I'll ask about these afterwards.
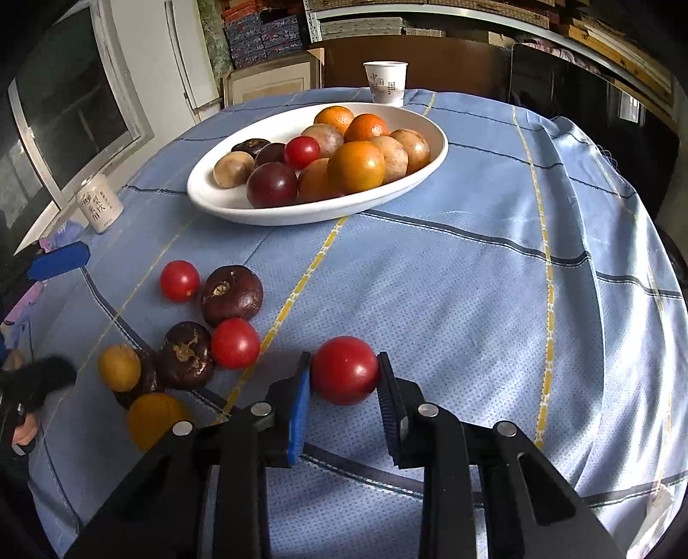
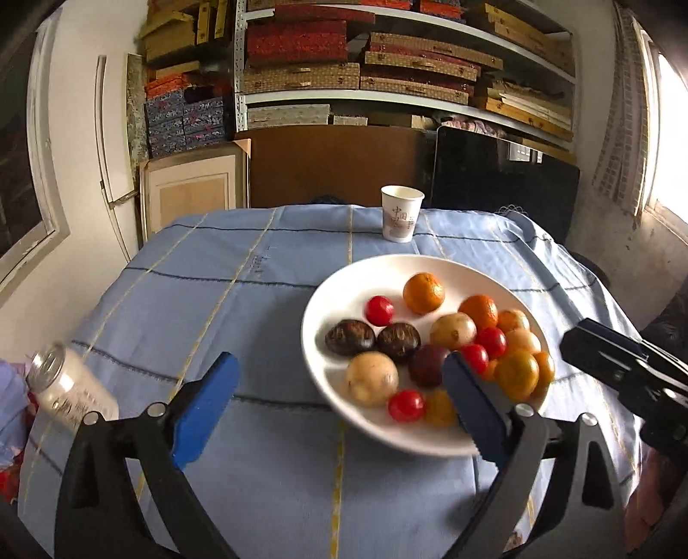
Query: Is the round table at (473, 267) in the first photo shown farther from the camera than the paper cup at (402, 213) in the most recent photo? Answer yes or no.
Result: No.
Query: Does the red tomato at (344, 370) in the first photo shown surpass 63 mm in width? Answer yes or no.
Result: No.
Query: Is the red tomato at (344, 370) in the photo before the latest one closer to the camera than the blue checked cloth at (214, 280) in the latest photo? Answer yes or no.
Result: Yes.
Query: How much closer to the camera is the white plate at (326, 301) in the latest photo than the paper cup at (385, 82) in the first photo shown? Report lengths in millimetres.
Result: 52 mm.
